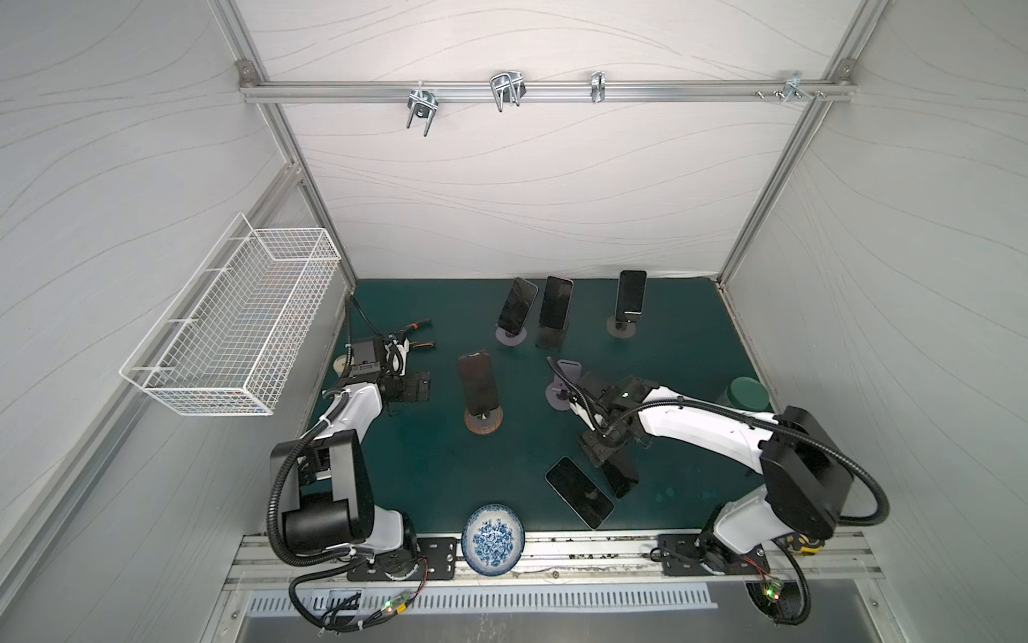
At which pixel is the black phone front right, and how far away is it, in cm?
(563, 475), 84.9 cm
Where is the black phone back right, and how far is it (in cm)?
(629, 278), 103.4 cm
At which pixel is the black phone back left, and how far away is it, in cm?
(521, 298), 101.1 cm
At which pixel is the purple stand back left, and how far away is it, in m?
(506, 338), 1.106 m
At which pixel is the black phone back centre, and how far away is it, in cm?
(556, 306), 103.3 cm
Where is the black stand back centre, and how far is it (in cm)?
(547, 337), 110.6 cm
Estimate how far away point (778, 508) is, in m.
0.476
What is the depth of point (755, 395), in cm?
87.2
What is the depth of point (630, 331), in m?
1.123
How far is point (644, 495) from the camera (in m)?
0.830
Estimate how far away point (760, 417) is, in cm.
49.0
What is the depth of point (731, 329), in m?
1.129
